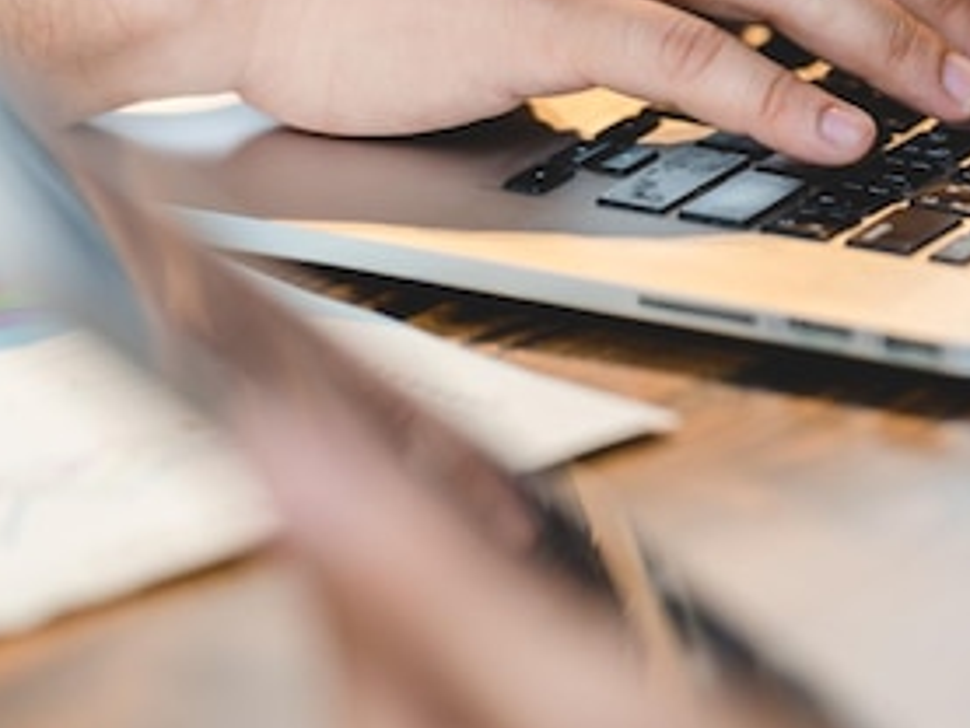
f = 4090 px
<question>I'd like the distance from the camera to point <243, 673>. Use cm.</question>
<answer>72.0</answer>
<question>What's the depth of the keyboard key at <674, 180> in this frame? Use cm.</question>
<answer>87.0</answer>
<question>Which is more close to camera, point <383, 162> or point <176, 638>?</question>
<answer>point <176, 638></answer>
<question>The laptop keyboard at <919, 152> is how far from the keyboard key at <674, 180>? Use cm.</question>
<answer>5.4</answer>
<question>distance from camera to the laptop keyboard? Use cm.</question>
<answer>88.5</answer>
